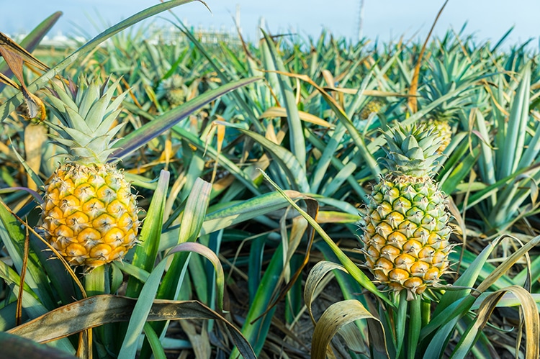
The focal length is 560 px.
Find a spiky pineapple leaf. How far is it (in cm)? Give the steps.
Pixel: (173, 118)
Edge pixels: (111, 155), (258, 78)
Apparent size = sqrt((258 - 111)**2 + (155 - 78)**2) = 166 px
Actual size ~ 28.0 cm
Depth = focal length * actual size / apparent size = 560 * 28.0 / 166 = 94.5 cm
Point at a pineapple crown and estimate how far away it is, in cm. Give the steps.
Pixel: (86, 119)
Edge pixels: (81, 78), (90, 163)
Apparent size = sqrt((90 - 81)**2 + (163 - 78)**2) = 85 px
Actual size ~ 11.3 cm
Depth = focal length * actual size / apparent size = 560 * 11.3 / 85 = 74.4 cm
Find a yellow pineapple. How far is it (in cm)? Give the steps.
Pixel: (88, 179)
Edge pixels: (82, 81), (92, 267)
Apparent size = sqrt((92 - 82)**2 + (267 - 81)**2) = 186 px
Actual size ~ 23.9 cm
Depth = focal length * actual size / apparent size = 560 * 23.9 / 186 = 72.0 cm
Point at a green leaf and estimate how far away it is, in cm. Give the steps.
Pixel: (149, 235)
Edge pixels: (133, 297), (166, 172)
Apparent size = sqrt((166 - 133)**2 + (297 - 172)**2) = 129 px
Actual size ~ 18.7 cm
Depth = focal length * actual size / apparent size = 560 * 18.7 / 129 = 81.2 cm
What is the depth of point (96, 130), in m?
0.73
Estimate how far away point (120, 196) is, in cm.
72.5
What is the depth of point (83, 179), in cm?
71.2
